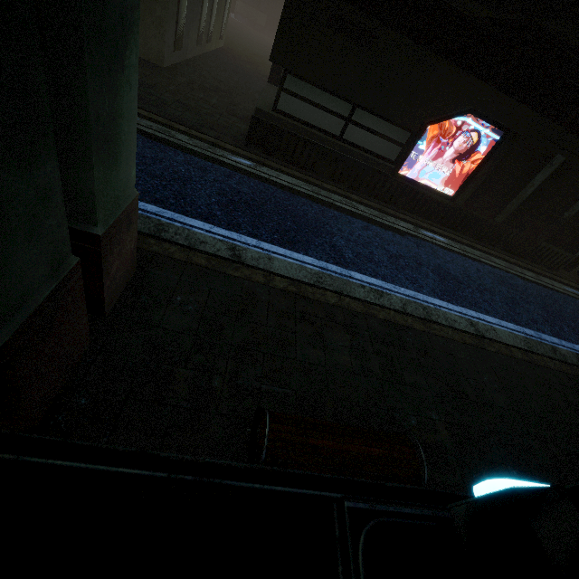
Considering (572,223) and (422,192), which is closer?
(422,192)

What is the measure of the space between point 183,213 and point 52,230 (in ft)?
10.7

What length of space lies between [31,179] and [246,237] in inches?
145

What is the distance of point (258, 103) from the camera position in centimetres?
770

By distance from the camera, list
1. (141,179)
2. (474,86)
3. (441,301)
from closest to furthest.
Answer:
1. (141,179)
2. (441,301)
3. (474,86)

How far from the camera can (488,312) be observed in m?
6.59

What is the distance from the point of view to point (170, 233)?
14.6 feet

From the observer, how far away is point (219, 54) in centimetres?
1634

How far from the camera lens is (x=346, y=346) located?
4.14 m

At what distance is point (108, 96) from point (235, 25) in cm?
4272

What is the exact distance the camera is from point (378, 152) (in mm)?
8430

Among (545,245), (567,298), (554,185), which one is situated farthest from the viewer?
(545,245)

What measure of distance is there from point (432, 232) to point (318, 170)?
13.3 ft

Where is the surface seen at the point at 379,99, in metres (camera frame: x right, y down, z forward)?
(2.26, -4.75, 7.25)

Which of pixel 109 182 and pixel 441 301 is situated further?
pixel 441 301

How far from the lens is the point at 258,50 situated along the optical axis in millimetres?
24797

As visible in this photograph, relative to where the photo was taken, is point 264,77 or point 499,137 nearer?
point 499,137

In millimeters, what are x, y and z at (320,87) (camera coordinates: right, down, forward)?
(788, -5107, 7312)

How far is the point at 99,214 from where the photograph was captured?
234cm

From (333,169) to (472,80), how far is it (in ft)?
12.4

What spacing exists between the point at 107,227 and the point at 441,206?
9437 millimetres

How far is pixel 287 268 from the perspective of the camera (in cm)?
493

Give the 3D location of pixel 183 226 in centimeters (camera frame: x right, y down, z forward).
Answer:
(-171, -101, 465)
